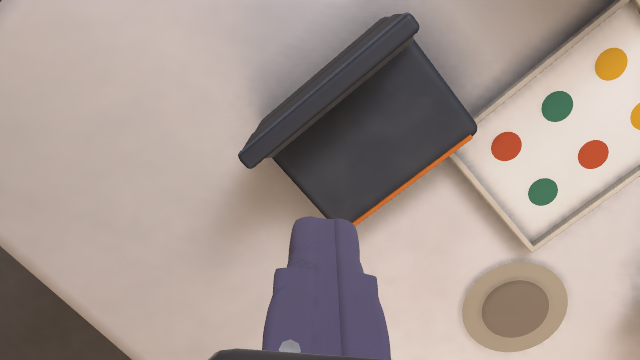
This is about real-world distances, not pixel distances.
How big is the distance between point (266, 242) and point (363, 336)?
38.4cm

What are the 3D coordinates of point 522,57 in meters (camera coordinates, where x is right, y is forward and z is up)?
(0.179, 0.421, 0.108)

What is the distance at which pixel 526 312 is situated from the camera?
0.50m

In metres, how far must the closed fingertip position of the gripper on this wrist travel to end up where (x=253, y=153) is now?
0.17

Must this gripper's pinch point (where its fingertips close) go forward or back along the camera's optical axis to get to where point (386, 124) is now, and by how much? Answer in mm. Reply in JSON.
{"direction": "forward", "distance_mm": 220}

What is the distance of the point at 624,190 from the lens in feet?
1.51

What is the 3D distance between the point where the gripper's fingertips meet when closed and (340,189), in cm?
23.9

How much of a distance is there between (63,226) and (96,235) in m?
0.03

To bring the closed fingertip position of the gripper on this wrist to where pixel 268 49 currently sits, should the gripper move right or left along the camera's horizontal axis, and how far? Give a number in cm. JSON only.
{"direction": "left", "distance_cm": 4.6}

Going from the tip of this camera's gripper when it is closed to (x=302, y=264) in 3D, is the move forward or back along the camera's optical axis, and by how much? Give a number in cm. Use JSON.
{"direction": "back", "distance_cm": 3.7}

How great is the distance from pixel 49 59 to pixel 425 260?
400mm

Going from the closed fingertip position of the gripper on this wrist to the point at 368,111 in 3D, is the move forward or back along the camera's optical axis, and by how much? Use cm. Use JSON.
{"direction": "forward", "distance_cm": 21.6}

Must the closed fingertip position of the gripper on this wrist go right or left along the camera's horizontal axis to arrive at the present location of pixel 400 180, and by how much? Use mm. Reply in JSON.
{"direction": "right", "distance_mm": 67}

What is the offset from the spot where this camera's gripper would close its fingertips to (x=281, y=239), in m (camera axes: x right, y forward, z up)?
(-0.040, 0.312, -0.039)

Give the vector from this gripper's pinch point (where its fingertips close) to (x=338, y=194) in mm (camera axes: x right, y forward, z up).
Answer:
(15, 239, 9)

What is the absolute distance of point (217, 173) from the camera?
0.46 m

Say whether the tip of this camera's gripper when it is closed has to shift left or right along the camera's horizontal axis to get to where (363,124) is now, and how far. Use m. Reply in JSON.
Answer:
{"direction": "right", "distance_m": 0.034}

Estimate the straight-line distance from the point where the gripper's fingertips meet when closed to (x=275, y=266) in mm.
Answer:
332

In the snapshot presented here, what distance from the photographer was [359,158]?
39.6 centimetres

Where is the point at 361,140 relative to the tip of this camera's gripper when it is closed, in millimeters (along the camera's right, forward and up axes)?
(33, 224, 53)
